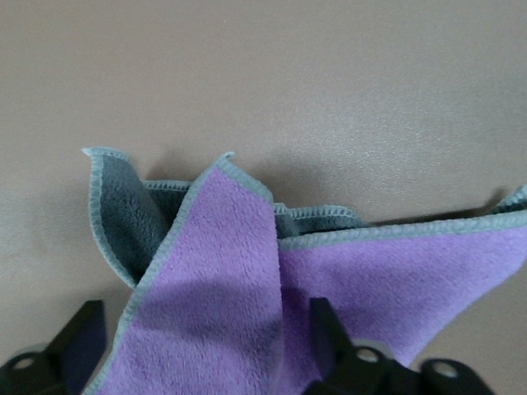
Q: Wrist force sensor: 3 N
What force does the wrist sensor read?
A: 3 N
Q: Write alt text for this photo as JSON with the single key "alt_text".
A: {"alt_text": "A crumpled purple and grey-blue cloth on a plain surface, with black gripper fingers at the bottom of the view."}
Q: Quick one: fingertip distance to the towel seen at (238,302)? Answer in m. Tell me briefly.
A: Looks like 0.021 meters.
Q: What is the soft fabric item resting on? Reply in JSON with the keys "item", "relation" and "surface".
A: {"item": "cloth", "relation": "on", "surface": "plain greyish-beige surface"}
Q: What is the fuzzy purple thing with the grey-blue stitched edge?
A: It is a cloth, like a small cleaning towel.
